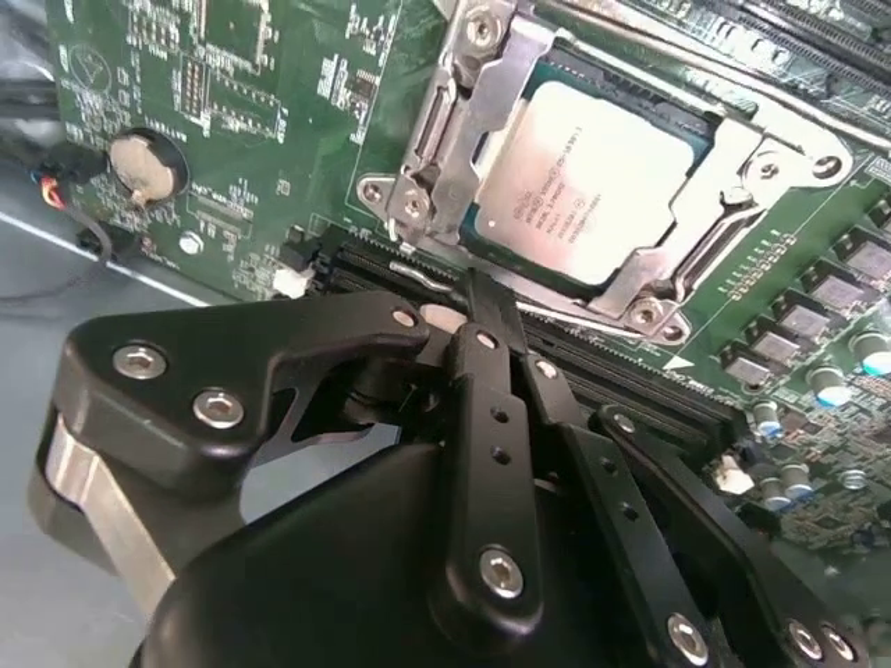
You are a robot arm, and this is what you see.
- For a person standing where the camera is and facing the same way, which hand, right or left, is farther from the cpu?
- Left.
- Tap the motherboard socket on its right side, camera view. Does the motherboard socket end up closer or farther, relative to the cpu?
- Farther.
